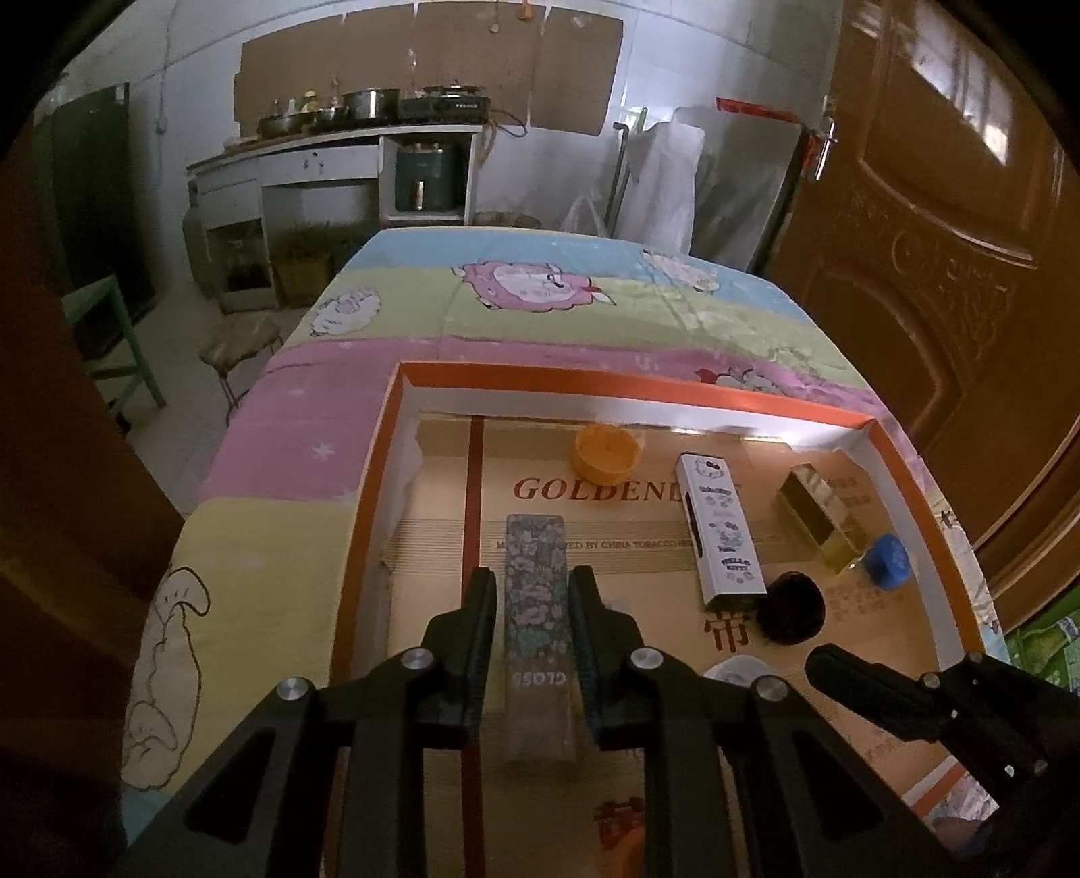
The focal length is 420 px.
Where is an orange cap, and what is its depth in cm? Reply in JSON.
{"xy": [606, 454], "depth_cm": 18.4}
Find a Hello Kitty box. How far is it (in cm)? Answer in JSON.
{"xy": [721, 534], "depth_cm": 15.5}
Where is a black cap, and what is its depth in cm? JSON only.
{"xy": [792, 608], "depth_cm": 13.6}
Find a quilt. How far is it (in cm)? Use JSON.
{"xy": [527, 304], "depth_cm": 29.6}
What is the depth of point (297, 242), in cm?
138.4
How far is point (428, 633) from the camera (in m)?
0.091
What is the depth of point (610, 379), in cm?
19.0
